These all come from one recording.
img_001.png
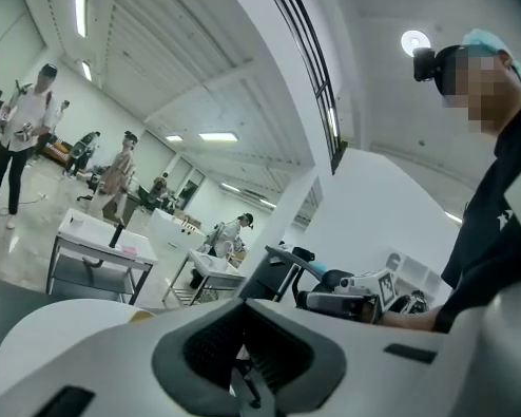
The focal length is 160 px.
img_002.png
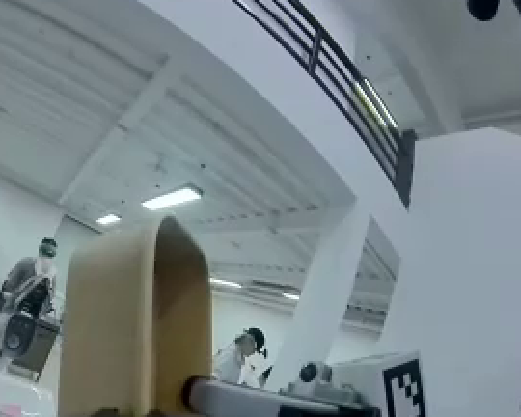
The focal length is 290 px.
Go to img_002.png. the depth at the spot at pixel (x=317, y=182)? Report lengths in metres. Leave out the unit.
2.22

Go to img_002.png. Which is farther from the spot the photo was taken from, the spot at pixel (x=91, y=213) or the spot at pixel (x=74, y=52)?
spot at pixel (x=91, y=213)

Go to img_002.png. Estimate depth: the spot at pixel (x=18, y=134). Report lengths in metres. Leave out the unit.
3.12

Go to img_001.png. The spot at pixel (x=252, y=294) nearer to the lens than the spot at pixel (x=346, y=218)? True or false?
true

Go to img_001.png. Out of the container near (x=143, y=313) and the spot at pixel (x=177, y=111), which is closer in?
container near (x=143, y=313)

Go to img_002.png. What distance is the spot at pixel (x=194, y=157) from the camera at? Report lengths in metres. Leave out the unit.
2.88

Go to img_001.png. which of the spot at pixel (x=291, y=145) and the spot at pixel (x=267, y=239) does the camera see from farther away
spot at pixel (x=291, y=145)

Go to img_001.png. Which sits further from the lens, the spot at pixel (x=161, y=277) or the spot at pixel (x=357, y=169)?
spot at pixel (x=357, y=169)

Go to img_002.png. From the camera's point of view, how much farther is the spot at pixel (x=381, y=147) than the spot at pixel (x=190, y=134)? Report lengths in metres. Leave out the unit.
0.50

